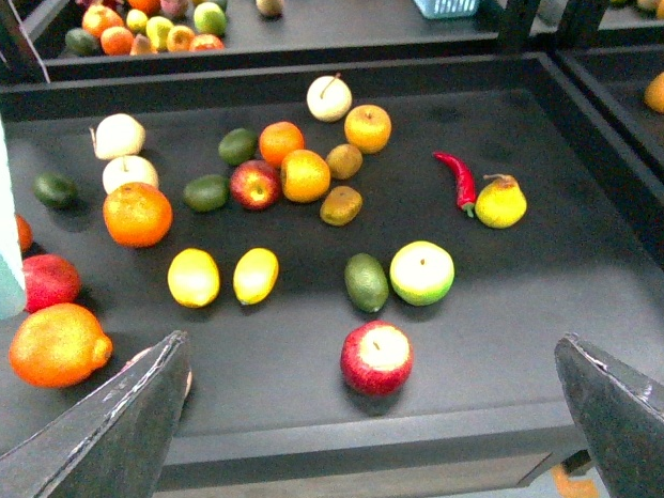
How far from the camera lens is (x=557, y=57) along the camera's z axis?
0.946m

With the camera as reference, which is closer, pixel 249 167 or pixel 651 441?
pixel 651 441

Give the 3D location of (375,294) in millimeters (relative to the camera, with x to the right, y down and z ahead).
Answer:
(57, 59, 552)

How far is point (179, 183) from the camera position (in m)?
0.776

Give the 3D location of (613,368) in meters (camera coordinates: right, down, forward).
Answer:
(0.056, 0.024, 0.083)

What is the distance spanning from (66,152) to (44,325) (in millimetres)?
484

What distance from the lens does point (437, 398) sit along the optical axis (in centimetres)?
49.6

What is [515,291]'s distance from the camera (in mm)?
592

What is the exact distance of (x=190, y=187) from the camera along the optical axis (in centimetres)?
70.2

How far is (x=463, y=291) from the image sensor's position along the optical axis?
593 mm

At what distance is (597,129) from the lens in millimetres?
742

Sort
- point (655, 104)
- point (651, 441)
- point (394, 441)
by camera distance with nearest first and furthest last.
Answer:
point (651, 441)
point (394, 441)
point (655, 104)

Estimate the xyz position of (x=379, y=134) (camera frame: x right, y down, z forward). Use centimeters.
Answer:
(8.6, -21.0, 77.7)

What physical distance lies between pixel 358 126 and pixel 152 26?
0.764 meters

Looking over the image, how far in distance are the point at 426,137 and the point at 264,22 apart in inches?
29.31

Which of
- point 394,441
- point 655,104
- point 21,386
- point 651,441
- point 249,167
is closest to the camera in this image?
point 651,441

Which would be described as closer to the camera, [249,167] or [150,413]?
[150,413]

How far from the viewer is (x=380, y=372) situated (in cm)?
45.8

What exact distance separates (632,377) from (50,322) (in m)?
0.567

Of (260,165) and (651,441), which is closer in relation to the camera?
(651,441)

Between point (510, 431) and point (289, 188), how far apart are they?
0.463m

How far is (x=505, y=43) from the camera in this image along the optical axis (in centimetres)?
96.4

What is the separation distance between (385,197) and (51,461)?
0.686 m
